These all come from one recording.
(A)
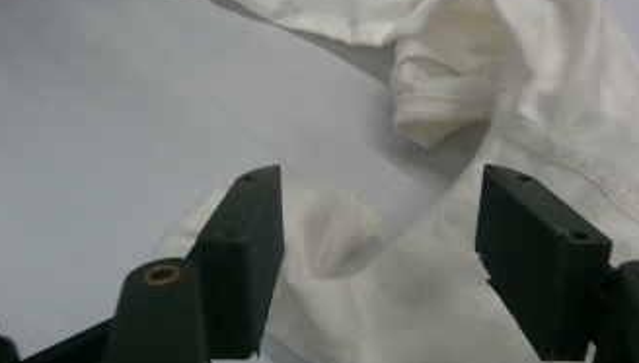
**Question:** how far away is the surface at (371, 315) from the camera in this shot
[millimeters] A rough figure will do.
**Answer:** Approximately 139 millimeters.

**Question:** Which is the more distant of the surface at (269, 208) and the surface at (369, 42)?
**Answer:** The surface at (369, 42).

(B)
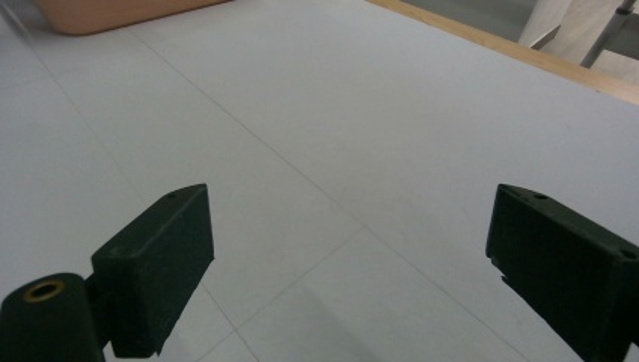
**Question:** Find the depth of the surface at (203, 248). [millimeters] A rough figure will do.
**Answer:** Approximately 89 millimeters.

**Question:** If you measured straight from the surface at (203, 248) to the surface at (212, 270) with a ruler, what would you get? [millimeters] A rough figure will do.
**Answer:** Approximately 97 millimeters.

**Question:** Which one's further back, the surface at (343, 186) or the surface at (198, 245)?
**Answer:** The surface at (343, 186).

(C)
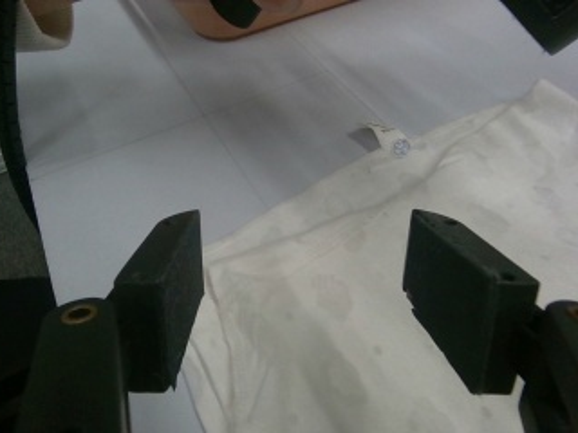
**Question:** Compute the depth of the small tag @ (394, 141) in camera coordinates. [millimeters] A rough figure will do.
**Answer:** Approximately 230 millimeters.

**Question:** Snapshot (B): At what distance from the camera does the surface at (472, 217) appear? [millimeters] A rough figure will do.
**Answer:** Approximately 210 millimeters.

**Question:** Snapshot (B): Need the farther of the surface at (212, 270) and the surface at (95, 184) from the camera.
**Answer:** The surface at (95, 184).

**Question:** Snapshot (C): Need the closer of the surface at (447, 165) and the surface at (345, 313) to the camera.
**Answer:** The surface at (345, 313).

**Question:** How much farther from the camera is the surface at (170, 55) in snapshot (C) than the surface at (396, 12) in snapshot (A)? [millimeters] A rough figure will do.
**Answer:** 82 millimeters.

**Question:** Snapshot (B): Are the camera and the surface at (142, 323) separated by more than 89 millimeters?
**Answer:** Nope.

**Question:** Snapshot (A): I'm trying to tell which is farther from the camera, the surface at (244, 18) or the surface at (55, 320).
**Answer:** The surface at (244, 18).

